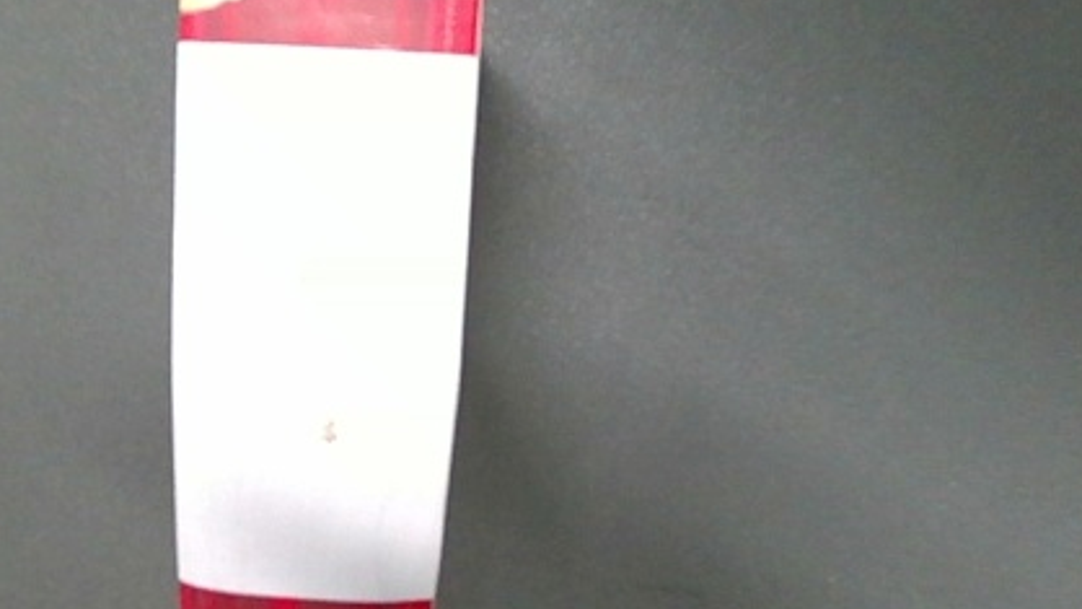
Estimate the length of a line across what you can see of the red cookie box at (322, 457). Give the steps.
Real size ≈ 3.8 cm
Edge pixels: (173, 453), (447, 461)
Apparent size = √((447 − 173)² + (461 − 453)²) = 274 px
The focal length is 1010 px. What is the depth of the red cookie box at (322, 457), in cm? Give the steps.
Depth = focal length × real size ÷ apparent size = 1010 × 3.8 ÷ 274 = 14.0 cm
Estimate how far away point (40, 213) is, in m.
0.222
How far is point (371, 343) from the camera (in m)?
0.135
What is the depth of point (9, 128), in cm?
21.9
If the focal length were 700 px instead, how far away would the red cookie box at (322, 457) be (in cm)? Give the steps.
Depth = focal length × real size ÷ apparent size = 700 × 3.8 ÷ 274 = 9.7 cm
